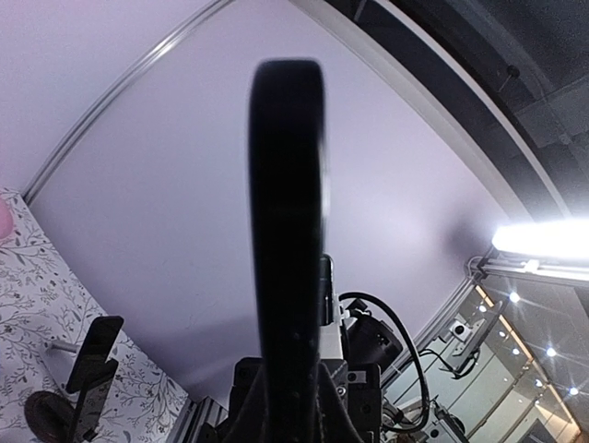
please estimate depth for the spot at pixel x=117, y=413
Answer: Maybe 41.2 centimeters.
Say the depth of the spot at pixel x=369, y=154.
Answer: The depth is 75.2 centimeters.
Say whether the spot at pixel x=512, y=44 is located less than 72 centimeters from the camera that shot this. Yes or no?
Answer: No.
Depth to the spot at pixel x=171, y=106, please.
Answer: Roughly 71.8 centimeters.
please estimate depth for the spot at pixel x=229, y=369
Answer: Somewhere near 69.8 centimeters.
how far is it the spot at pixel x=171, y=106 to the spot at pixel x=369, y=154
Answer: Looks like 51.1 centimeters.
